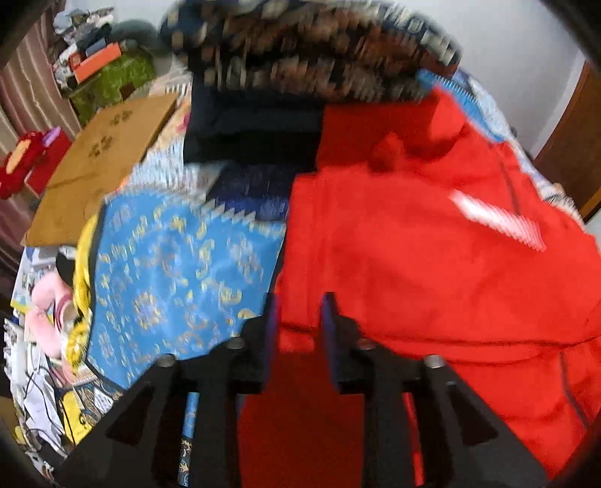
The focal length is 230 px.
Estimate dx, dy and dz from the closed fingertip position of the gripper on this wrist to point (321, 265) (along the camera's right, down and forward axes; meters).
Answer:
(0.014, -0.020, 0.016)

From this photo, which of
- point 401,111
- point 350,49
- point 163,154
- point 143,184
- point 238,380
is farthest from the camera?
point 163,154

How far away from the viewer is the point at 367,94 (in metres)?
0.15

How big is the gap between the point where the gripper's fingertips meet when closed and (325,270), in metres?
0.03

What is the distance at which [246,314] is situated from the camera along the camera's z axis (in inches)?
6.60

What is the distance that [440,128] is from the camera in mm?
180

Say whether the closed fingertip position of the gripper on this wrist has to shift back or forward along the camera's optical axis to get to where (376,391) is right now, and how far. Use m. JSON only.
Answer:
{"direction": "back", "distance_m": 0.075}

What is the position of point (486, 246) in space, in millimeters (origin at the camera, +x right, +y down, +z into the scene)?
(152, 3, 145)

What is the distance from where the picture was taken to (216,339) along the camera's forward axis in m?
0.15

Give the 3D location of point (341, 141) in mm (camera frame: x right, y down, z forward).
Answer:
(34, -86, 181)

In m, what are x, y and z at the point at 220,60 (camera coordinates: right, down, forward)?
(-0.051, -0.116, 0.107)

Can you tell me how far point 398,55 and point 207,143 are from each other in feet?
0.64

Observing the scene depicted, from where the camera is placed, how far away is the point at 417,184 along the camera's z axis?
0.16 metres

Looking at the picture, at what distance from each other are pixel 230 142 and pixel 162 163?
0.09 metres

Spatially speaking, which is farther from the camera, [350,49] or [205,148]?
[205,148]

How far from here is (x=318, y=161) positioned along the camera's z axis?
0.20m

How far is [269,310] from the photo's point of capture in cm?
10.5

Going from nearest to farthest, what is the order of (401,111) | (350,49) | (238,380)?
1. (238,380)
2. (350,49)
3. (401,111)

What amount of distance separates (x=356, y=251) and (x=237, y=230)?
100 millimetres

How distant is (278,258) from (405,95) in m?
0.17

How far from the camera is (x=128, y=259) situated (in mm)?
161

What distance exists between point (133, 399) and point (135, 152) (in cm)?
50.3

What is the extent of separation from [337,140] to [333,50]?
8.1cm

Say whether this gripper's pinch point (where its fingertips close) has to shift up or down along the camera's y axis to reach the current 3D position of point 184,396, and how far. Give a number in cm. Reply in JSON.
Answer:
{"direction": "down", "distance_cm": 2.0}

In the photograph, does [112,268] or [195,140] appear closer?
[112,268]

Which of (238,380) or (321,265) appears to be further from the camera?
(321,265)

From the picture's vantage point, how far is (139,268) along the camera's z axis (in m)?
0.16
